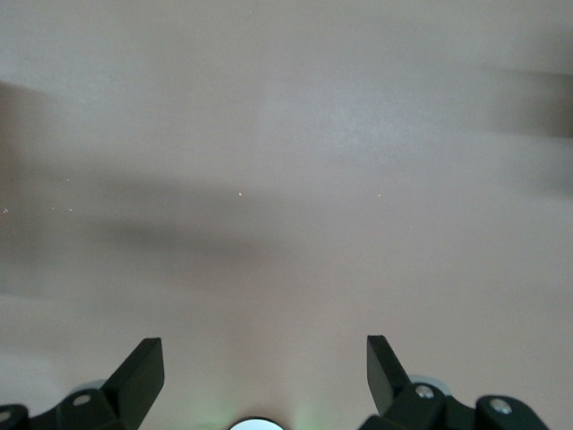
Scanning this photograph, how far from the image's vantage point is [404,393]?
0.107m

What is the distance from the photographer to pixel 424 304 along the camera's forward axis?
651 mm

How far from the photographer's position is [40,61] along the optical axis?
0.585m

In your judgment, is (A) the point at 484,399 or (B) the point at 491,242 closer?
(A) the point at 484,399

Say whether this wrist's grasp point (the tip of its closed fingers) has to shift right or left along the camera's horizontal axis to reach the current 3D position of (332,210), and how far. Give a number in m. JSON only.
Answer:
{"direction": "right", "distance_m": 0.089}

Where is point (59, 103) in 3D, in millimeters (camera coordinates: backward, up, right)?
(-598, 197, -400)

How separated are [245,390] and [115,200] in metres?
0.451

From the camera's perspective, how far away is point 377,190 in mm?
612

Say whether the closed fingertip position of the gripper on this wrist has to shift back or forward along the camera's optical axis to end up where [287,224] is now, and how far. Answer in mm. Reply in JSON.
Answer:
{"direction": "forward", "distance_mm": 465}

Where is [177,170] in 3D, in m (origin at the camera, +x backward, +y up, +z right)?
(-0.616, 0.081, -0.197)

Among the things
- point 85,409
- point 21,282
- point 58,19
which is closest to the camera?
point 85,409

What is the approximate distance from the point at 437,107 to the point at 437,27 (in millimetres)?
125

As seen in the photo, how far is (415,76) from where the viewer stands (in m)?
0.572

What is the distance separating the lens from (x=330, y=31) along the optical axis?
0.563 m

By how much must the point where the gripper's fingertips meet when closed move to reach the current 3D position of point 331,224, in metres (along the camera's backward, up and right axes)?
(-0.463, 0.045, 0.088)

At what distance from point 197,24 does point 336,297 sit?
535mm

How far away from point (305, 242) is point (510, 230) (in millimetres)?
369

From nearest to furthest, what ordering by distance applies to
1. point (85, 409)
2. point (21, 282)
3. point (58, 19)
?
point (85, 409) < point (58, 19) < point (21, 282)

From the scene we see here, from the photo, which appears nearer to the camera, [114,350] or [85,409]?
[85,409]

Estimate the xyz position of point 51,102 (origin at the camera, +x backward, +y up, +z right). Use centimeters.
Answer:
(-59.8, 19.9, -41.4)

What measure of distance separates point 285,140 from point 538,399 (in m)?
0.711

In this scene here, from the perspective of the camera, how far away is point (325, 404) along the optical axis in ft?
2.304

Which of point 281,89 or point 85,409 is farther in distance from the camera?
point 281,89

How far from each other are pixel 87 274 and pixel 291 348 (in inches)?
16.51

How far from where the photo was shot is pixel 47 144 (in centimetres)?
61.3

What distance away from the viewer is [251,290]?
25.87 inches

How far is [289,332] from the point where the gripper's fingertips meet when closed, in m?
0.535
